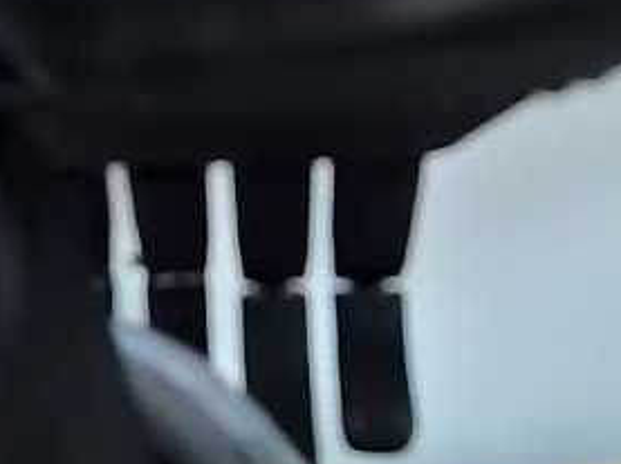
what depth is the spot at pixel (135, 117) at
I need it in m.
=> 0.06 m
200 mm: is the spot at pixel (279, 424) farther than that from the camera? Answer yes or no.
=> No
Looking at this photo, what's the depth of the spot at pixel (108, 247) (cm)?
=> 11 cm
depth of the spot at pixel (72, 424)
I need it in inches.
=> 3 in
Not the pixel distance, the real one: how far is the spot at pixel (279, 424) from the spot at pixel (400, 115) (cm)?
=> 8 cm
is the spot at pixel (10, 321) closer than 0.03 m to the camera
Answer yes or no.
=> No
